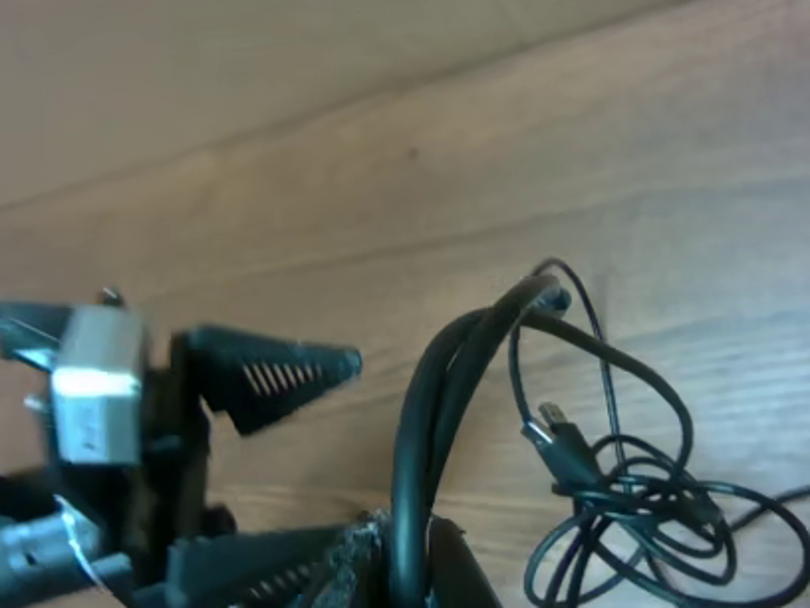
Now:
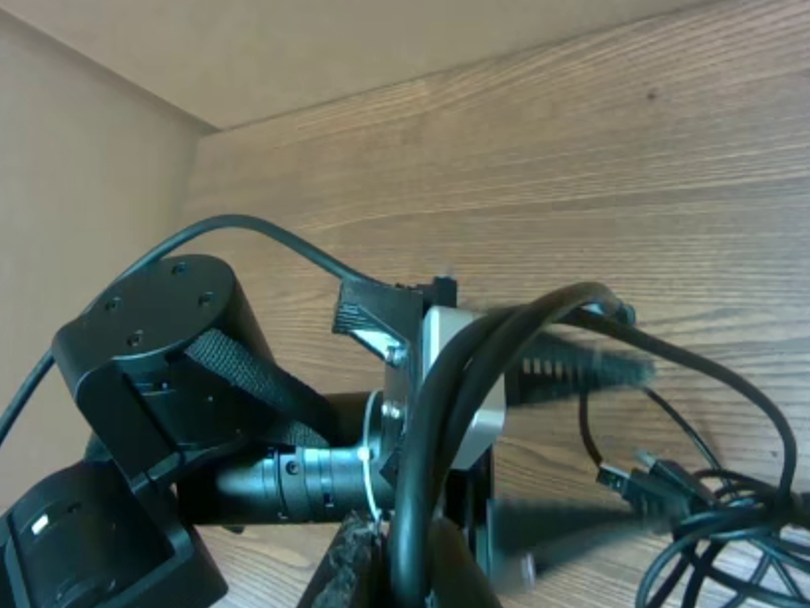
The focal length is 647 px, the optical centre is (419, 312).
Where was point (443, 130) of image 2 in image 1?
[228, 196]
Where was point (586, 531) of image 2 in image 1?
hidden
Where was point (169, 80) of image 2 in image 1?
out of view
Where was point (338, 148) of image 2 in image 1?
[123, 221]
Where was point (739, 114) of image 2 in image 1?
[485, 166]
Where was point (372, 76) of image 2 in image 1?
[151, 147]
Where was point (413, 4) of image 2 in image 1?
[180, 77]
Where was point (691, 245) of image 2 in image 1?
[460, 286]
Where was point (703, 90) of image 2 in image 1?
[454, 147]
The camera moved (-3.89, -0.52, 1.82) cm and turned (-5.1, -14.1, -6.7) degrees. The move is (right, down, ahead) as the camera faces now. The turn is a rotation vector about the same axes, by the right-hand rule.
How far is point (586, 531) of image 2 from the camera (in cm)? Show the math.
In image 1: hidden, so can't triangulate
Depth ≈ 23.2 cm
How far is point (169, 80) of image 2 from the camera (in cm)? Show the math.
In image 1: out of view, so can't triangulate
Depth ≈ 88.5 cm
